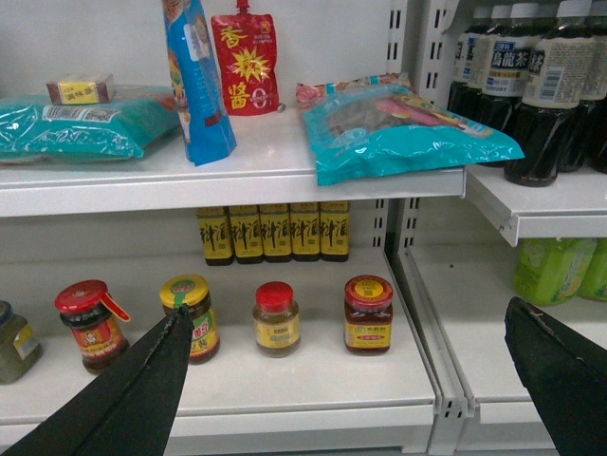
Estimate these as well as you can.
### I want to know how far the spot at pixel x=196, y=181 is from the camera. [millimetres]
393 mm

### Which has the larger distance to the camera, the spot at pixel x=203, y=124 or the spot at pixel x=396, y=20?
The spot at pixel x=396, y=20

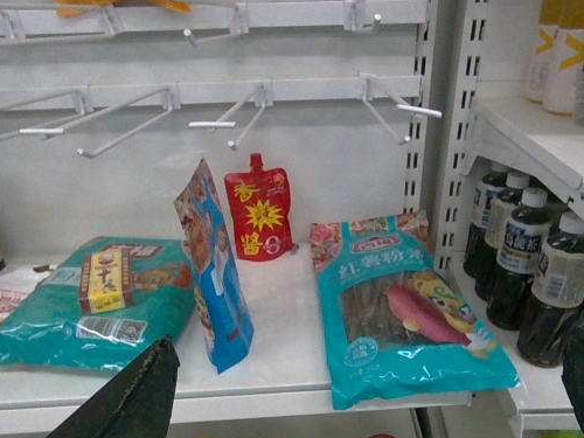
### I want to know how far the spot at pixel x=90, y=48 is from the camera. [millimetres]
675 mm

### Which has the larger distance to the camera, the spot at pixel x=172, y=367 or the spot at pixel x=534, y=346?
The spot at pixel x=534, y=346

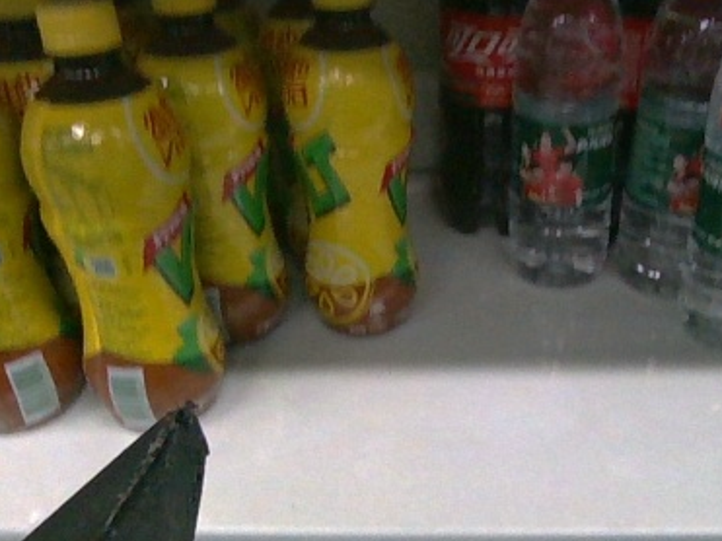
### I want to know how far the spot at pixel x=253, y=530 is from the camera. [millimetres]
352 mm

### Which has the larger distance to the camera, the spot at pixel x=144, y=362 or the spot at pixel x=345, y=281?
The spot at pixel x=345, y=281

